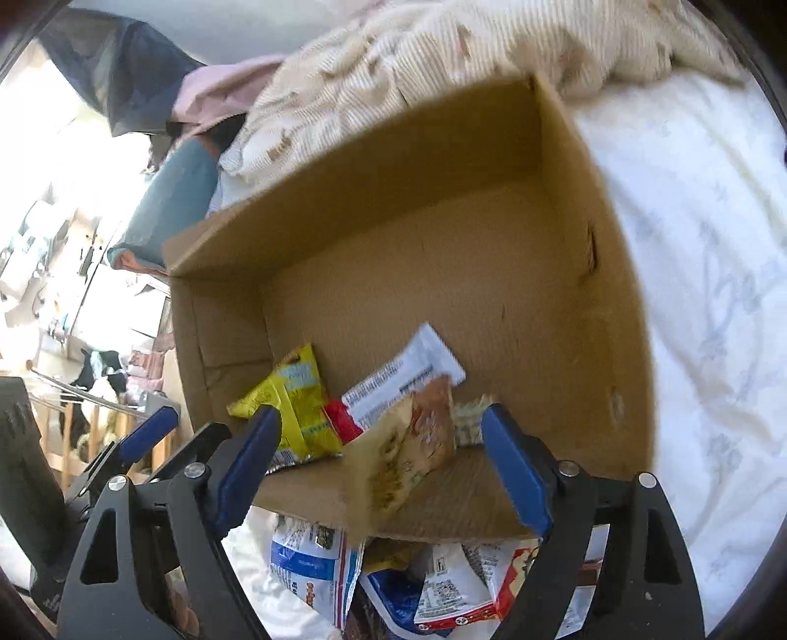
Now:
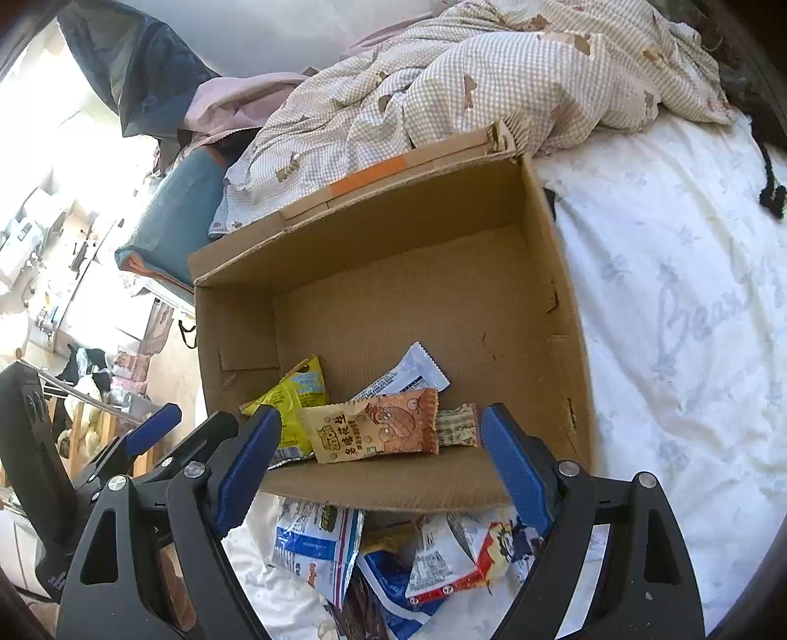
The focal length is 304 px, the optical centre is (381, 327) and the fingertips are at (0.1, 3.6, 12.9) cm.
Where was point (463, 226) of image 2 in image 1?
[470, 177]
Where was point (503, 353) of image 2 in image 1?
[528, 333]
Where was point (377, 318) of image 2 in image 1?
[376, 297]
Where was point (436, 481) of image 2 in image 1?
[448, 497]
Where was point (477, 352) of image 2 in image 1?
[497, 334]
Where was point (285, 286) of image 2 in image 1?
[272, 266]
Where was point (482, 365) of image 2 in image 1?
[504, 350]
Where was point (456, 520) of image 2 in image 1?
[472, 548]
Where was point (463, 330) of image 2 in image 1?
[480, 307]
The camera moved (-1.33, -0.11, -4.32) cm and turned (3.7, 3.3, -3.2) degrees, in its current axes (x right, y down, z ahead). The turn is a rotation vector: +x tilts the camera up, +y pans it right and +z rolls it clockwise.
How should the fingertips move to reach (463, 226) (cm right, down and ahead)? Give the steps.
In image 1: (470, 177)
Lens distortion: too large to triangulate
Estimated depth: about 22.0 cm
Right of the camera: about 6.3 cm
Down from the camera: about -7.8 cm
Offset = (right, down, depth) - fingertips = (6.3, -7.8, 22.0) - (0.1, 3.6, 12.9) = (6.2, -11.4, 9.1) cm
If I closed now, would that point be between the fingertips? no
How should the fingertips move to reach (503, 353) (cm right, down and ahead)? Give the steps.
In image 1: (528, 333)
Lens distortion: small
With the camera's turn undone = (528, 333) rotated by (-3.7, -3.3, 3.2) degrees = (506, 360)
Disparity in y = 360 - 353 = 7 px, too small to triangulate
Estimated depth: about 22.4 cm
Right of the camera: about 9.6 cm
Down from the camera: about 2.0 cm
Offset = (right, down, depth) - fingertips = (9.6, 2.0, 22.4) - (0.1, 3.6, 12.9) = (9.5, -1.6, 9.5) cm
If I closed now, would that point be between the fingertips? no
